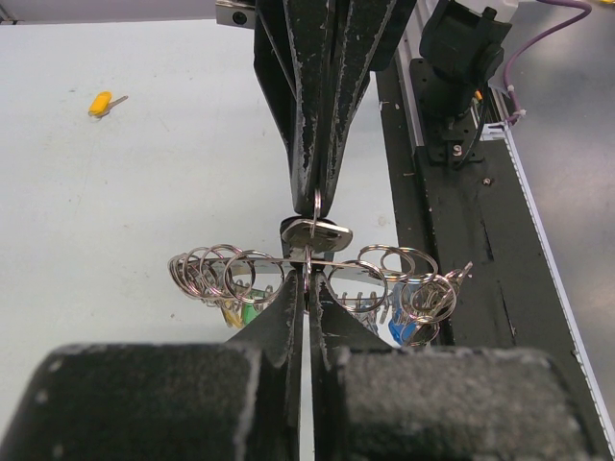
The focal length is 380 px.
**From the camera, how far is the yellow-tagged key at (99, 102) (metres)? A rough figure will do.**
0.55 metres

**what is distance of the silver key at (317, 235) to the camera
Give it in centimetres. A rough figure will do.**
15 centimetres

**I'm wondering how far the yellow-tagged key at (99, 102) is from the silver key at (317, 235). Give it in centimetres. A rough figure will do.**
55 centimetres

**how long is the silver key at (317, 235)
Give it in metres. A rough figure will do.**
0.03 metres

